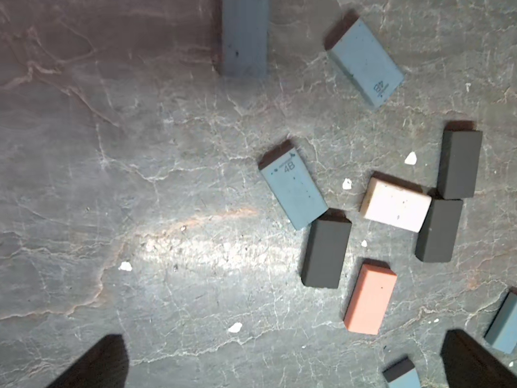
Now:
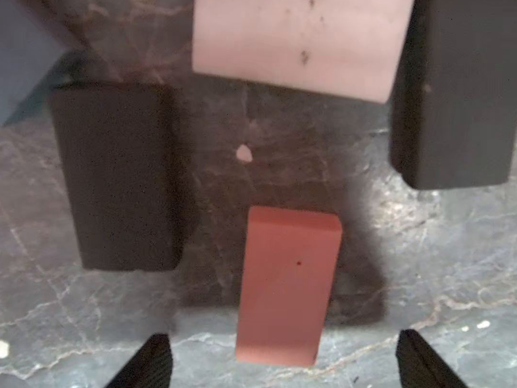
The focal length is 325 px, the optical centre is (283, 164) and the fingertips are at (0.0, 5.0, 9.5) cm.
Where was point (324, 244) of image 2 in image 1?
[391, 281]
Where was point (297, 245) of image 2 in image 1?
[382, 281]
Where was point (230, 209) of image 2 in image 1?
[354, 264]
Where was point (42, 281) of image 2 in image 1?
[271, 292]
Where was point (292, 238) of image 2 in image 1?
[381, 278]
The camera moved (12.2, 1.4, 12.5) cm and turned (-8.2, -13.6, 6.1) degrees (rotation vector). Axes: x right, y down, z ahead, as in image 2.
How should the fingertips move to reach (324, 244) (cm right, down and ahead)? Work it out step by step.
Same point in image 1: (391, 281)
Lens distortion: small
With the camera's turn undone = (391, 281) rotated by (8.2, 13.6, -6.1) degrees = (490, 224)
Shift in x = 490 − 324 = 166 px
Pixels from centre = 490 − 283 = 207 px
Depth = (focal length × move right − pixels from centre × move ahead) / shift = (325 × 12.2 − 207 × 12.5) / 166 = (3965 − 2587.5) / 166 = 1377.5 / 166 = 8.3 cm
Right of the camera = (x − centre x) × depth / focal length = (324 − 283) × 8.3 / 325 = 1.0 cm
Down from the camera = (y − centre y) × depth / focal length = (244 − 164) × 8.3 / 325 = 2.0 cm
From the fingertips = (right, down, depth) − fingertips = (1.0, 2.0, 8.3) − (0.0, 5.0, 9.5) = (1.0, -3.0, -1.2) cm
Is that point where the fingertips would close? no
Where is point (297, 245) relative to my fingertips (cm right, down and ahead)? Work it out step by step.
Same point in image 1: (382, 281)
Lens distortion: small
With the camera's turn undone = (382, 281) rotated by (8.2, 13.6, -6.1) degrees = (479, 224)
Shift in x = 479 − 297 = 182 px
Pixels from centre = 479 − 283 = 196 px
Depth = (focal length × move right − pixels from centre × move ahead) / shift = (325 × 12.2 − 196 × 12.5) / 182 = (3965 − 2450) / 182 = 1515 / 182 = 8.3 cm
Right of the camera ≈ 0.3 cm
Down from the camera ≈ 1.9 cm
From the fingertips = (right, down, depth) − fingertips = (0.3, 1.9, 8.3) − (0.0, 5.0, 9.5) = (0.3, -3.1, -1.2) cm
Is that point where the fingertips would close? no
